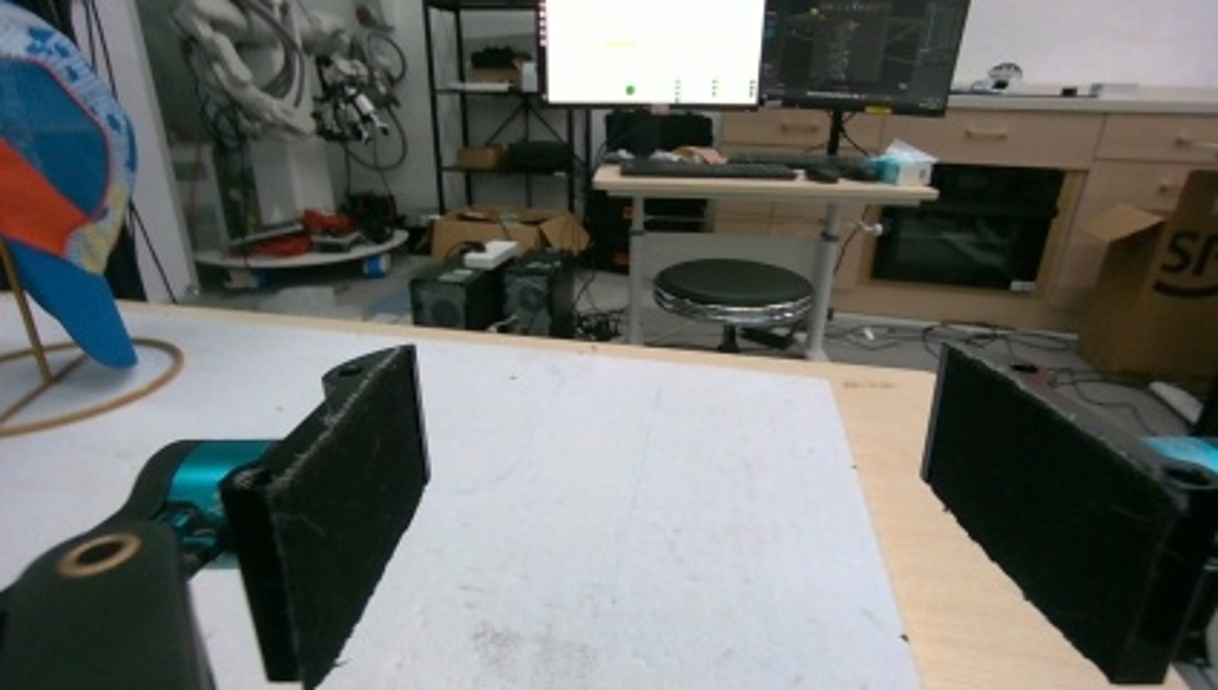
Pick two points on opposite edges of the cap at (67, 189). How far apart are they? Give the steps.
Real size: about 18.7 cm
Edges: (67, 38), (67, 332)
Size in pixels = 332 - 38 = 294 px
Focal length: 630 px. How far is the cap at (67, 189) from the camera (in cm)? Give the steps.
Depth = focal length * real size / size in pixels = 630 * 18.7 / 294 = 40.1 cm
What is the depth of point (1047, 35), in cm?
258.2
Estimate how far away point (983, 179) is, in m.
2.35
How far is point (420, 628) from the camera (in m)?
0.25
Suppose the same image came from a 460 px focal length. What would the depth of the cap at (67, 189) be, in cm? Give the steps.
Depth = focal length * real size / size in pixels = 460 * 18.7 / 294 = 29.3 cm
